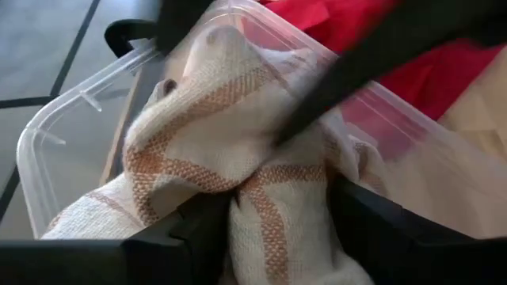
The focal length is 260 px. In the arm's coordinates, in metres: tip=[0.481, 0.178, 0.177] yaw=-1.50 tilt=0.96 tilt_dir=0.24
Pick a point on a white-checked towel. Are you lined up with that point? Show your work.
White-checked towel: at (215, 150)
Going straight down, the gripper lands at: (279, 189)
Gap right in the picture ≈ -0.018 m
Gap up in the picture ≈ 0.002 m
Picture right, in the arm's axes = (cos(yaw), sin(yaw)) = (cos(-1.50), sin(-1.50)) = (0.071, -0.997)
Picture up, in the arm's axes = (-sin(yaw), cos(yaw)) = (0.997, 0.071)
Move = gap right * picture right + gap up * picture up = -0.018 * (0.071, -0.997) + 0.002 * (0.997, 0.071) = (0.001, 0.018) m
New position = tip + move = (0.481, 0.178) + (0.001, 0.018) = (0.482, 0.196) m
Length of the move = sqrt(0.001^2 + 0.018^2) = 0.018 m
Lined up (within 0.02 m)? 0.018 < 0.02, so yes
